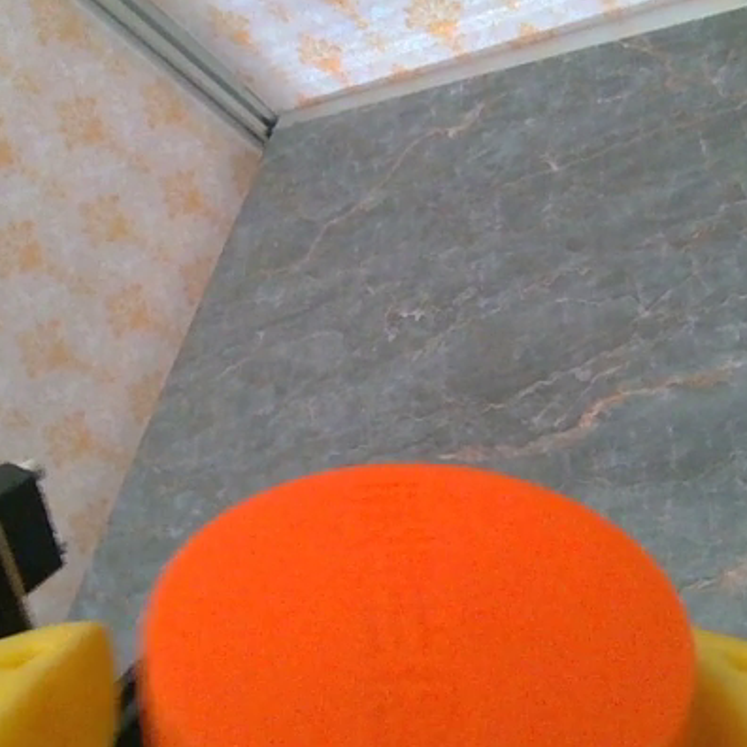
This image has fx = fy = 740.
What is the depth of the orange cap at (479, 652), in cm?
6.6
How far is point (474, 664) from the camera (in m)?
0.065
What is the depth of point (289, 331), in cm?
62.1
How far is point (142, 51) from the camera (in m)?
0.747
